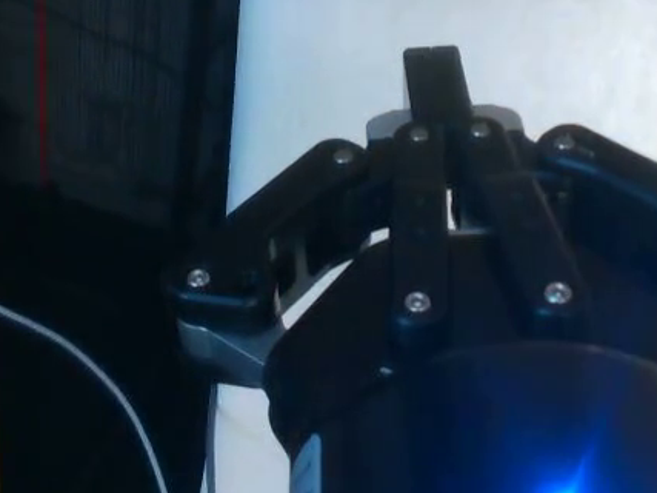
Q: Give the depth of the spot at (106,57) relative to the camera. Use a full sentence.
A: In camera coordinates, the spot at (106,57) has a depth of 1.44 meters.
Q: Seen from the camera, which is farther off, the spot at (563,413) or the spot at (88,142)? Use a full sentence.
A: Comparing how far the spot at (563,413) and the spot at (88,142) are from the camera, the farther is the spot at (88,142).
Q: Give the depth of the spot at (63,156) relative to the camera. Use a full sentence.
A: From the viewpoint of this photo, the spot at (63,156) is 1.58 meters away.
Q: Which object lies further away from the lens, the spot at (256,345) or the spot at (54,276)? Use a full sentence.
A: Comparing the spot at (54,276) and the spot at (256,345), the more distant object is the spot at (54,276).
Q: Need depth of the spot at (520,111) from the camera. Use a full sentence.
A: Measured from the camera, the spot at (520,111) is 0.46 meters away.
